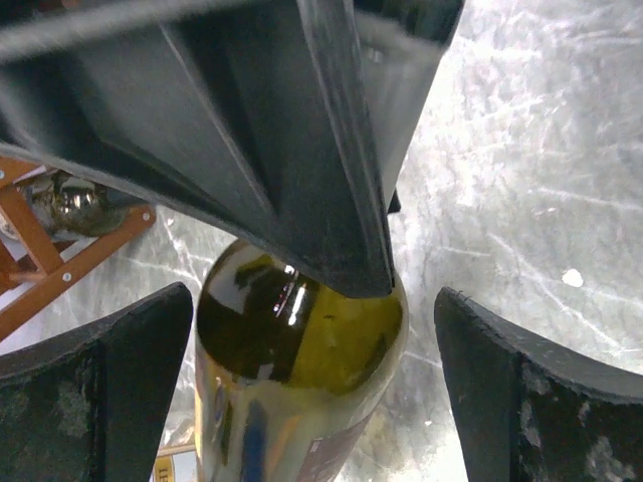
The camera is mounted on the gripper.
[request] What's the depth of the spot at pixel column 215, row 65 in this frame?
A) 3 centimeters B) 16 centimeters C) 2 centimeters D) 7 centimeters
[reply] D)
[request] Straight-line distance, the spot at pixel column 239, row 229 to the spot at pixel column 32, row 440?
A) 3 centimeters B) 2 centimeters C) 5 centimeters D) 1 centimeter
[reply] C)
[request] So how far away from us is the spot at pixel column 146, row 455 in this picture?
A) 11 centimeters B) 18 centimeters
[reply] A)
[request] How far does the spot at pixel column 239, row 229 lie from the point of view of this shot?
A) 10 centimeters B) 19 centimeters C) 5 centimeters D) 3 centimeters
[reply] A)
[request] Tell me how far into the scene the spot at pixel column 267, row 166 sits, measured from the camera.
A) 9 centimeters B) 40 centimeters C) 19 centimeters
[reply] A)
[request] The spot at pixel column 146, row 455 and the spot at pixel column 267, row 166: distance?
A) 17 centimeters B) 8 centimeters C) 4 centimeters
[reply] B)
[request] If I drew a straight line from the spot at pixel column 215, row 65 to the spot at pixel column 528, row 32, how long would it be?
A) 29 centimeters B) 9 centimeters C) 53 centimeters D) 16 centimeters
[reply] A)
